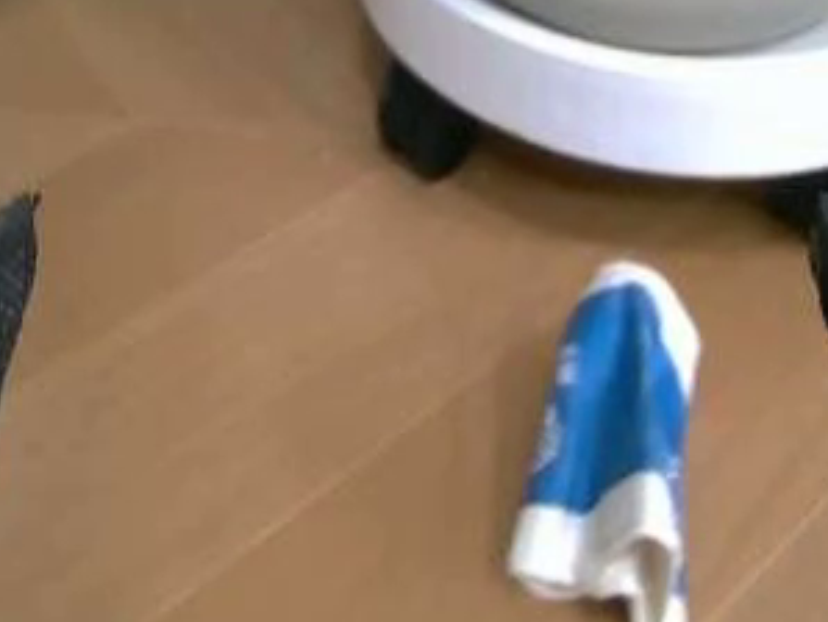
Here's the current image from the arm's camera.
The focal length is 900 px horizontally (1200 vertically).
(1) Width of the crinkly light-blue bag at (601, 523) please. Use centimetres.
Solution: 6
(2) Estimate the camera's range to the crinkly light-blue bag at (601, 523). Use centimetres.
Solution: 37
